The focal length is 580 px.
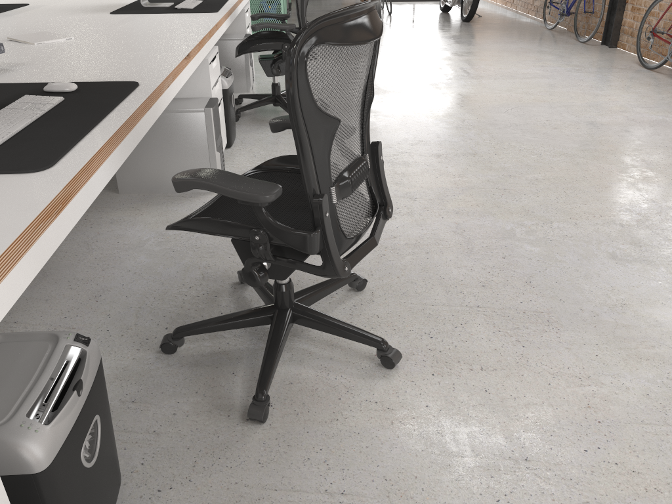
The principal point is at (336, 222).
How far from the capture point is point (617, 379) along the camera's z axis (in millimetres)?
1790

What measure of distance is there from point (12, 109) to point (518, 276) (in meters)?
1.86

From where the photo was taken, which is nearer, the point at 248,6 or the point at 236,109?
the point at 236,109

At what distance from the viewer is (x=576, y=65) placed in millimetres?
5932

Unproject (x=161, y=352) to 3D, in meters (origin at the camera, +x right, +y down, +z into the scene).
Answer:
(-0.58, 0.43, 1.92)

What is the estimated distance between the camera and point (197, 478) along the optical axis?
4.84ft

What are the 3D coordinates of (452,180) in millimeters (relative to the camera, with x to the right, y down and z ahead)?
(645, -231, 3217)

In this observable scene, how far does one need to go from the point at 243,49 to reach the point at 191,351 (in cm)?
295

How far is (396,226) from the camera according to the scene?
8.93ft

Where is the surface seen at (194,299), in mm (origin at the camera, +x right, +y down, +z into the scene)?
(-533, 290, 2190)

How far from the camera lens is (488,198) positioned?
118 inches

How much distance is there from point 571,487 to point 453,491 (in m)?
0.30

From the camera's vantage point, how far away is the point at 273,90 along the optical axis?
4.37 meters

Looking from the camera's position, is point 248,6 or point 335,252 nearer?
point 335,252

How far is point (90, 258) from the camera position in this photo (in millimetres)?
2469

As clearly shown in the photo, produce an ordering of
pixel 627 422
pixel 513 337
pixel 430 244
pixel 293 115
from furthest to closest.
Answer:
pixel 430 244, pixel 513 337, pixel 627 422, pixel 293 115

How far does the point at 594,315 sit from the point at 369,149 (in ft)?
3.42

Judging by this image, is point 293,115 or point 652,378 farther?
point 652,378

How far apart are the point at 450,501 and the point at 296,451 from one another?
412 mm

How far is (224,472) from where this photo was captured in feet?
4.89

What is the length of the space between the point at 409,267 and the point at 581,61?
4747 millimetres

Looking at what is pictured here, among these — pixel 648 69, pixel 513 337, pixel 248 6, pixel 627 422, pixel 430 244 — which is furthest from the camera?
pixel 648 69

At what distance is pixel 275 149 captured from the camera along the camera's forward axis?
3695 millimetres
